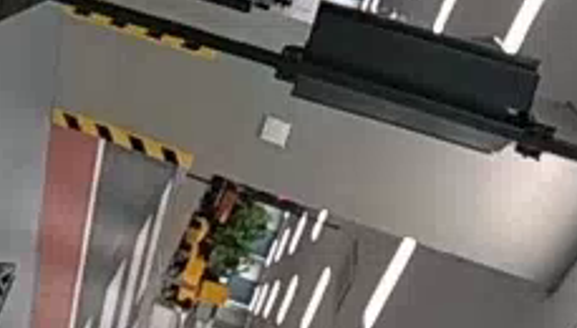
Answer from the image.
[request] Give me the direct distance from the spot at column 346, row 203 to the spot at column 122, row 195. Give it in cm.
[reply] roughly 282.0 cm
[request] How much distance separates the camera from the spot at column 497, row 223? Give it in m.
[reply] roughly 2.770 m
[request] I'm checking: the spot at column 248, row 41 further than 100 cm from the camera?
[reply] yes
